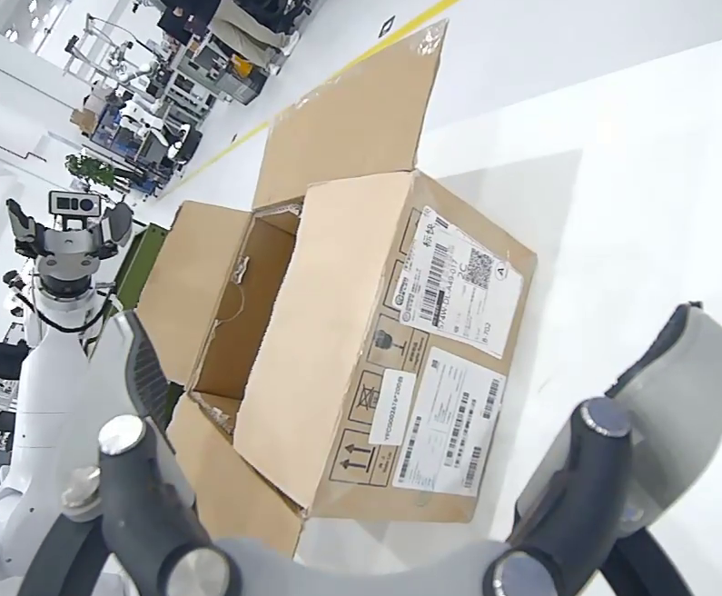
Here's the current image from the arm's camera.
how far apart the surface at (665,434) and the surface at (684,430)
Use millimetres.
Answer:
My estimate is 3 mm.
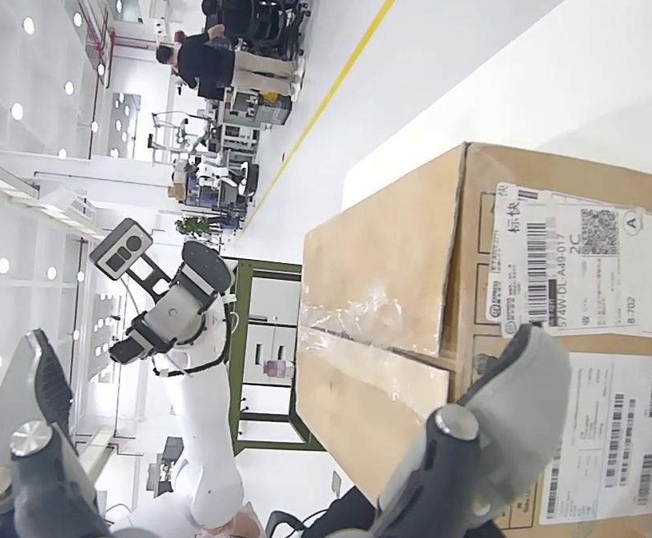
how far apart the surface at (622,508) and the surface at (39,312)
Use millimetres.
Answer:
My estimate is 6794 mm.
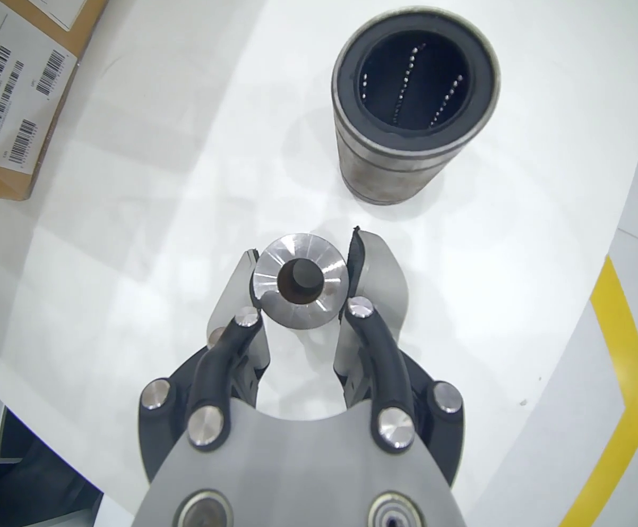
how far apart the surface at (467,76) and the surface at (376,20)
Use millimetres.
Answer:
My estimate is 34 mm.
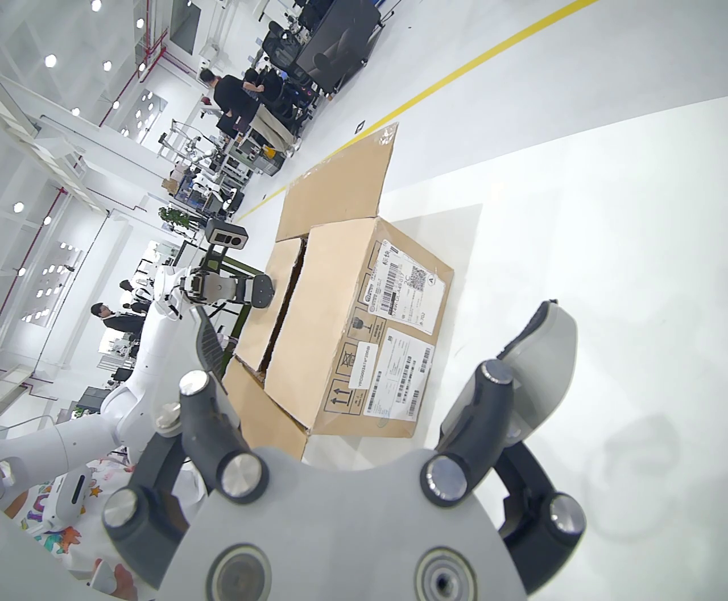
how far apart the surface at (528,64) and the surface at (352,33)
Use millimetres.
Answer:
My estimate is 3044 mm.
